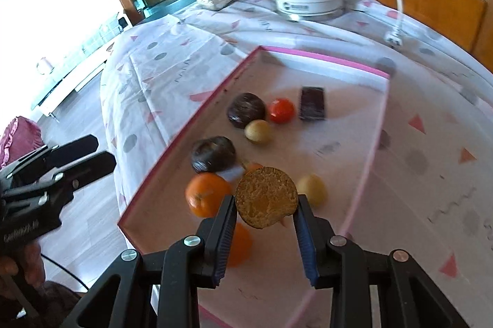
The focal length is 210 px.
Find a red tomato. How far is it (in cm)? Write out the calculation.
Position in the image: (281, 109)
Endpoints: (279, 98), (284, 123)
Apparent size = √((284 − 279)² + (123 − 98)²) = 25 px
Real size ≈ 2.7 cm
Depth = focal length × real size / apparent size = 210 × 2.7 / 25 = 22.7 cm
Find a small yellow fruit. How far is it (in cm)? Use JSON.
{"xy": [310, 185], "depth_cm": 17.1}
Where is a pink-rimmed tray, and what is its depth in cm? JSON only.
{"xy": [260, 298], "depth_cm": 14.5}
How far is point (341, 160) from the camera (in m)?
0.201
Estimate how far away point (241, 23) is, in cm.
40.7
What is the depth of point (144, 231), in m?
0.194
